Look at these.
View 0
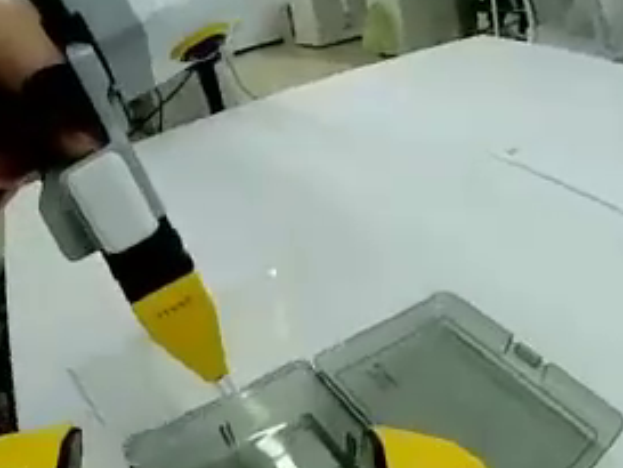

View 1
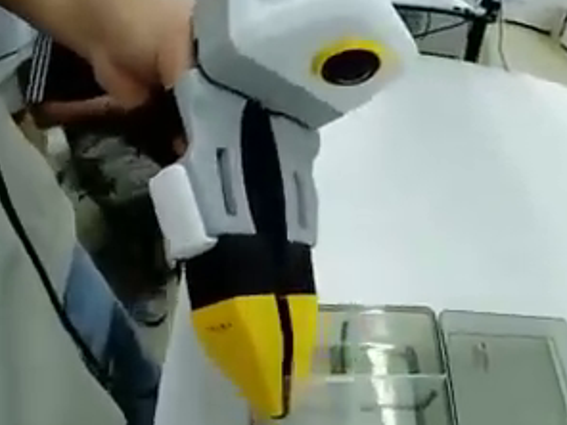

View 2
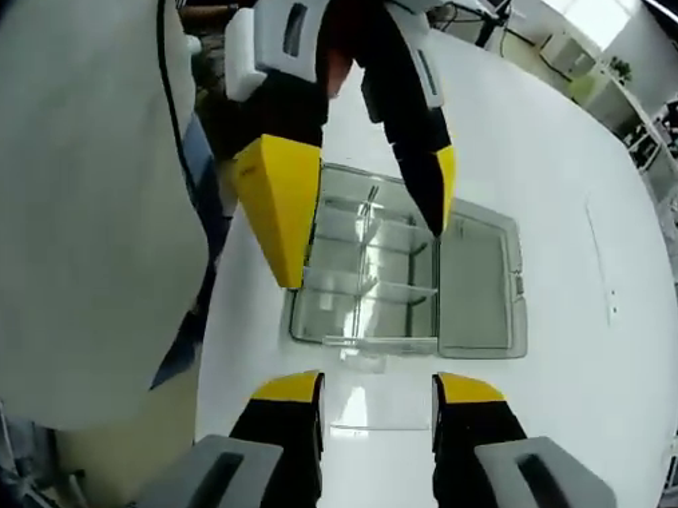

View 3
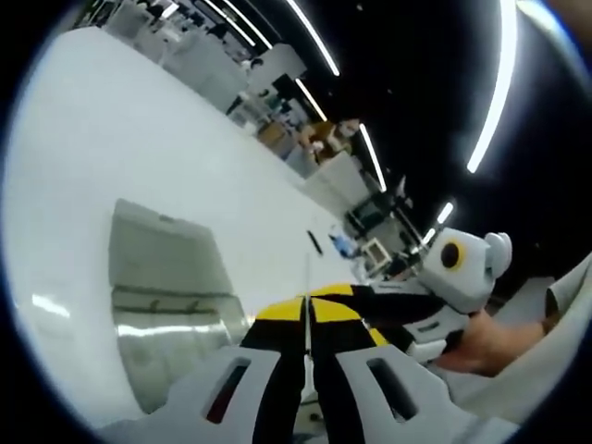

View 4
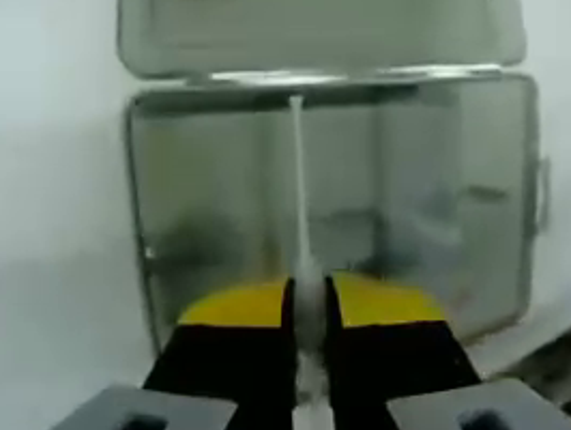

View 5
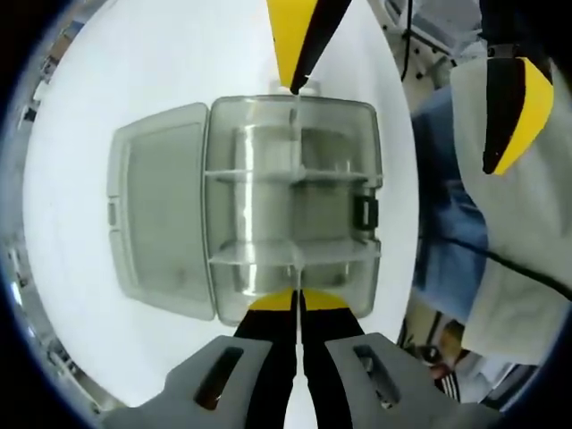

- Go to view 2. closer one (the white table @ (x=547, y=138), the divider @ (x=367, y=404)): the divider
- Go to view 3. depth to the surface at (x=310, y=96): 4397 millimetres
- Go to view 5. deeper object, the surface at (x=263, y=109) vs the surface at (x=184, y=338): the surface at (x=184, y=338)
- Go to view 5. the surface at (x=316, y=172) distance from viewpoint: 110 millimetres
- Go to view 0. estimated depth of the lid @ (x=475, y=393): 277 millimetres
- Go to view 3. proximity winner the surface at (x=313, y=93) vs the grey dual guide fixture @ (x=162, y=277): the grey dual guide fixture @ (x=162, y=277)
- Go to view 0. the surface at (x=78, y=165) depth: 138 millimetres
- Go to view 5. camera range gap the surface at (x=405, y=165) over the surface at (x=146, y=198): 36 millimetres
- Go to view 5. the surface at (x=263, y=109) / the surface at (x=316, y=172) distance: 65 millimetres
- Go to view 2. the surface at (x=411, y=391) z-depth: 235 millimetres
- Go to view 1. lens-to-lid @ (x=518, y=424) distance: 212 millimetres
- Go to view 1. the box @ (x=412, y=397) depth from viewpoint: 244 millimetres
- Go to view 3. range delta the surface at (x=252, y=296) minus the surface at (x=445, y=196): -3208 millimetres
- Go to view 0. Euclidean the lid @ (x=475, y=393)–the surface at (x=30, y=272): 459 millimetres
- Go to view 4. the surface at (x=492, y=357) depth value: 269 millimetres
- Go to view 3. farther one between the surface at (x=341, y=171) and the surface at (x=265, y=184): the surface at (x=341, y=171)
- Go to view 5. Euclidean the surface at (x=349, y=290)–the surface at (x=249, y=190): 131 millimetres
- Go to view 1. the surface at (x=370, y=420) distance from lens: 238 millimetres
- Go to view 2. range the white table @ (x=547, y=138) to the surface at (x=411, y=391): 571 millimetres
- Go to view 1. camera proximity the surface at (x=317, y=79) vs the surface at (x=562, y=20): the surface at (x=317, y=79)
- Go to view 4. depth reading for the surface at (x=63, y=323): 174 millimetres
